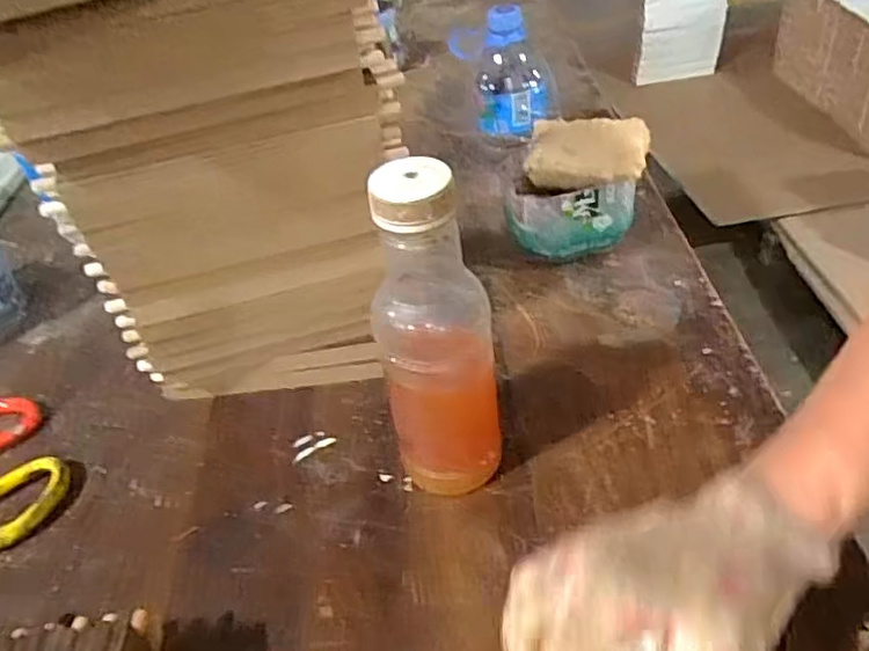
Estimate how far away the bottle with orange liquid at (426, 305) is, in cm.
39.2
